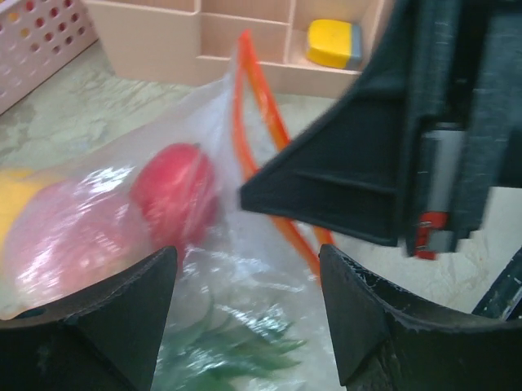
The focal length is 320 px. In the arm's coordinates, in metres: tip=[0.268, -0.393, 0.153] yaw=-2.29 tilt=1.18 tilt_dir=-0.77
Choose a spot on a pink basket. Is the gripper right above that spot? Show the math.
Pink basket: at (44, 32)
Spot straight below the gripper: (232, 278)
Offset right in the image: about -0.166 m
Offset up in the image: about 0.191 m
Image right, in the arm's axes = (cos(yaw), sin(yaw)) = (cos(-2.29), sin(-2.29)) = (-0.659, -0.752)
Image up, in the arm's axes = (-sin(yaw), cos(yaw)) = (0.752, -0.659)
Move = offset right * image right + offset up * image up = -0.166 * (-0.659, -0.752) + 0.191 * (0.752, -0.659) = (0.253, -0.001) m
Goal = tip + move = (0.268, -0.393) + (0.253, -0.001) = (0.521, -0.394) m
Length of the move = sqrt(0.253^2 + (-0.001)^2) = 0.253 m
Lined up (within 0.02 m)? 0.253 >= 0.02, so no
